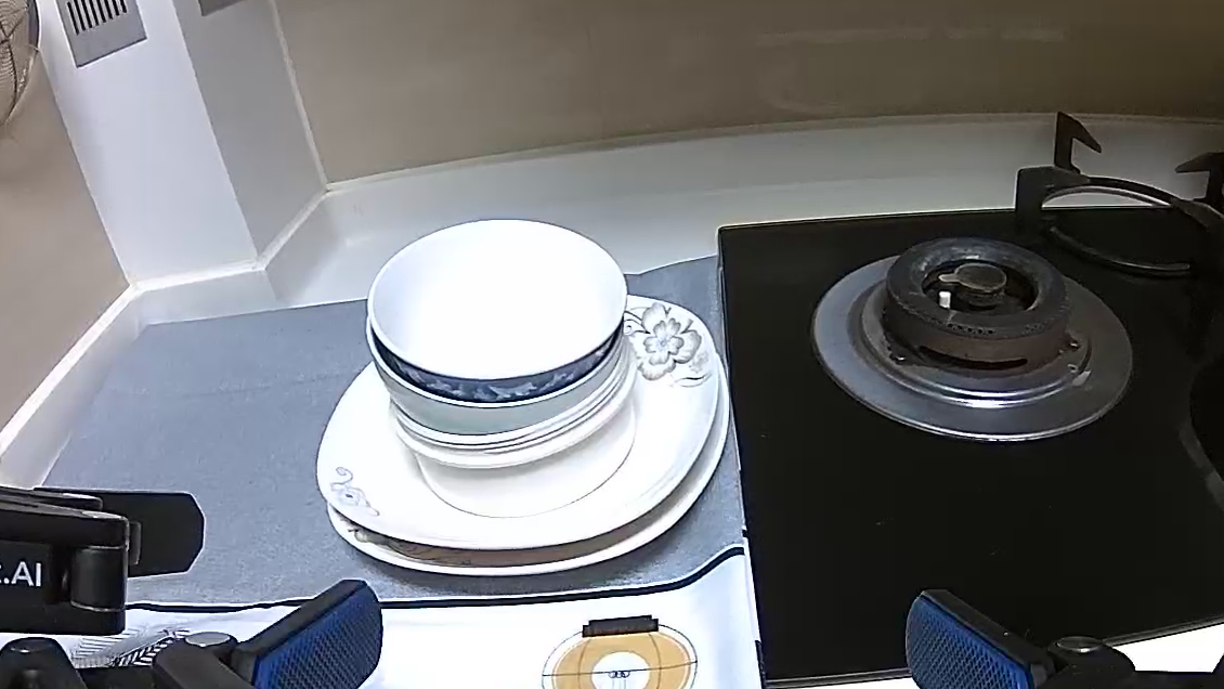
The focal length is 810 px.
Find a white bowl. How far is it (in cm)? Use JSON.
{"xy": [492, 299], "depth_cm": 35.5}
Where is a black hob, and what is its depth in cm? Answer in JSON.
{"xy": [1179, 509], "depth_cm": 35.4}
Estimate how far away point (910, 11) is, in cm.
61.3
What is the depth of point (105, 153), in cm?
53.0
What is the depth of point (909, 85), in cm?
65.4
